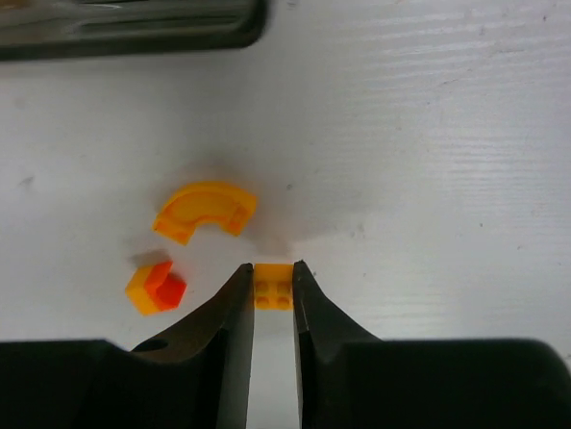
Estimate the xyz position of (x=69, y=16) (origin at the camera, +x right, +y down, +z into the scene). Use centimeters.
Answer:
(-7.0, -6.4, 12.3)

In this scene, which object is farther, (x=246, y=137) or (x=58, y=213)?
(x=58, y=213)

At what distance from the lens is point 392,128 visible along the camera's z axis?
0.444 ft

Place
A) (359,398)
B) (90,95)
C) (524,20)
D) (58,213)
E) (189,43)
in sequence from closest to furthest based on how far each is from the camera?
1. (359,398)
2. (189,43)
3. (524,20)
4. (90,95)
5. (58,213)

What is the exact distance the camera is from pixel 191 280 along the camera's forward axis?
0.179m

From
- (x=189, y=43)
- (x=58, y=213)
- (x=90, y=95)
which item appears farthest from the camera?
(x=58, y=213)

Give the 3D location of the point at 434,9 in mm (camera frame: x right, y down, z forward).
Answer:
(45, -63, 116)

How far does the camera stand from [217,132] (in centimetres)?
14.1

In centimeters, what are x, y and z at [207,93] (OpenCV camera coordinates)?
(-2.7, -4.2, 13.3)

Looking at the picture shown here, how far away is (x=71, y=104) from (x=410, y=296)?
0.530ft

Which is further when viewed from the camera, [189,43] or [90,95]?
[90,95]

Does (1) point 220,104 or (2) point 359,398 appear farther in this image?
(1) point 220,104

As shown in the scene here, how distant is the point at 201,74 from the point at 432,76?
0.077m

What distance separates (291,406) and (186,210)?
0.146 meters

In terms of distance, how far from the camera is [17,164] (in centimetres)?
15.3

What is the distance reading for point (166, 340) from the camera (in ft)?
0.252

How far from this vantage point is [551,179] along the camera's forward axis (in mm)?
141

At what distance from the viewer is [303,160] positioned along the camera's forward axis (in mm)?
144

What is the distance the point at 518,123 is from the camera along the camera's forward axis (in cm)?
13.1

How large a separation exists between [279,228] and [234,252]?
2.4 cm

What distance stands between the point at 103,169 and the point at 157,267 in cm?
4.9

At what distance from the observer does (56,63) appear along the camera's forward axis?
0.432ft

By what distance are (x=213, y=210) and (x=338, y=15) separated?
0.270ft
